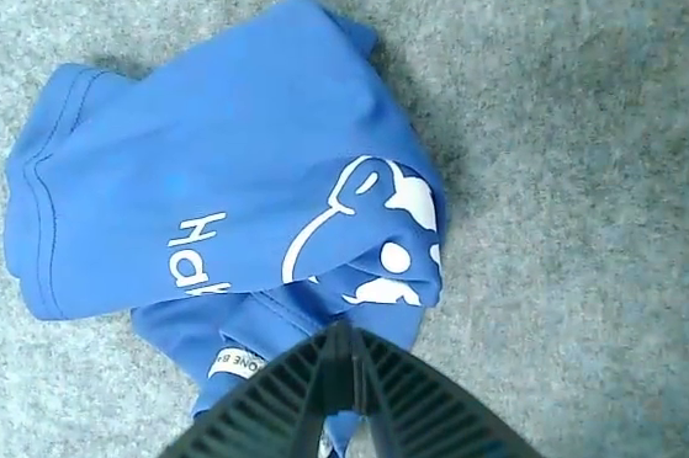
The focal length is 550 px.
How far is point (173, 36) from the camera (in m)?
0.247
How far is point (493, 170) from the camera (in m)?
0.239
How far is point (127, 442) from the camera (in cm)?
27.8
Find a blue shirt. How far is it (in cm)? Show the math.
Position in the image: (227, 184)
Edges: (17, 279), (421, 146)
Size in the image = √((421 - 17)² + (279 - 146)²) = 425 px
Physical size ≈ 17.1 cm
Depth = focal length · physical size / size in the image = 550 · 17.1 / 425 = 22.1 cm
